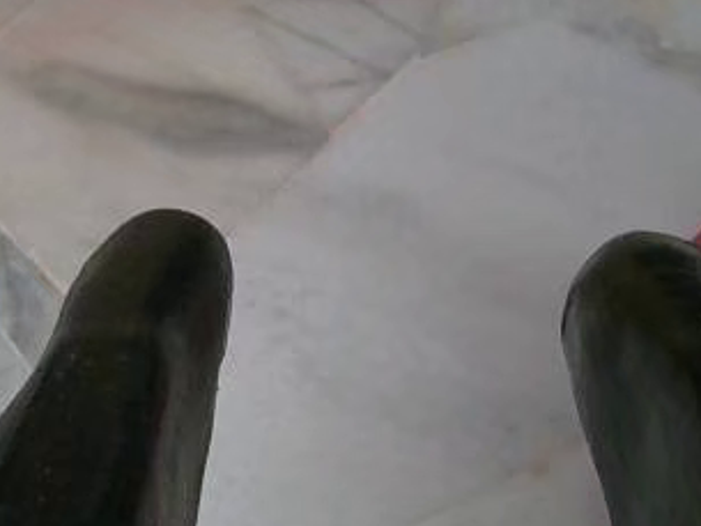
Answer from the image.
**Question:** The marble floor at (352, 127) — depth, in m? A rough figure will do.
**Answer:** approx. 0.72 m

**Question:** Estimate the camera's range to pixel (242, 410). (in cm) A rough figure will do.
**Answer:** approx. 62 cm

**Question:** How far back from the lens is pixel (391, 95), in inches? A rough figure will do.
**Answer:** approx. 29 in

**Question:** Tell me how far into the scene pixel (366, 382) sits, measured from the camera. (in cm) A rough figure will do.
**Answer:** approx. 63 cm

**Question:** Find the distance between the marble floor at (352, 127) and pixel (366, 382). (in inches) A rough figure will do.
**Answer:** approx. 8 in

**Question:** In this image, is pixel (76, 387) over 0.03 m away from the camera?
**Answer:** yes

